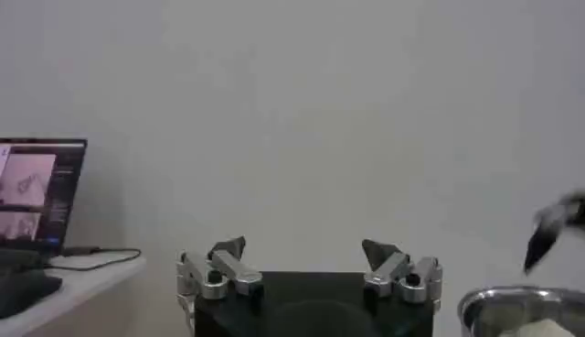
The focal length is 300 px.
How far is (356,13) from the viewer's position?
0.65 metres

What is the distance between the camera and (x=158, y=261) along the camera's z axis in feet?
2.53

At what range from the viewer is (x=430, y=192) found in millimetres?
641

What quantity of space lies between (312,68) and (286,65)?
0.194ft

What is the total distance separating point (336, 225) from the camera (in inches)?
26.83

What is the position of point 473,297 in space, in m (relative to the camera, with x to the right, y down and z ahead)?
(0.256, 0.178, 0.417)

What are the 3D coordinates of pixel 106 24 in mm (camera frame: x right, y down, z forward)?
(-472, -370, 767)

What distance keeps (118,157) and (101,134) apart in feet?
0.27

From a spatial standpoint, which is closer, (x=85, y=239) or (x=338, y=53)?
(x=338, y=53)

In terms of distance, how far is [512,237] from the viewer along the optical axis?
614 millimetres

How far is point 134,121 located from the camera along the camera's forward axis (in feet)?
2.51

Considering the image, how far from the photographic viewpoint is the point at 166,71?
0.74 metres

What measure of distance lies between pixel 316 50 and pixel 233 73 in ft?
0.66

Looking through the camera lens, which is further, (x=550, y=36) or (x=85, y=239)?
(x=85, y=239)

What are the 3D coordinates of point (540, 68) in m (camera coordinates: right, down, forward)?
(0.486, -0.195, 0.581)

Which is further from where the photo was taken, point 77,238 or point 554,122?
point 77,238

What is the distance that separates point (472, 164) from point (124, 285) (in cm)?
89.3

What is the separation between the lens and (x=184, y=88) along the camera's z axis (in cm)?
73.6

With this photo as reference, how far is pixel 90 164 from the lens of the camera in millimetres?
796

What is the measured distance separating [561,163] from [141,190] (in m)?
0.94

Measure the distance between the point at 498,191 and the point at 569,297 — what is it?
9.66 inches
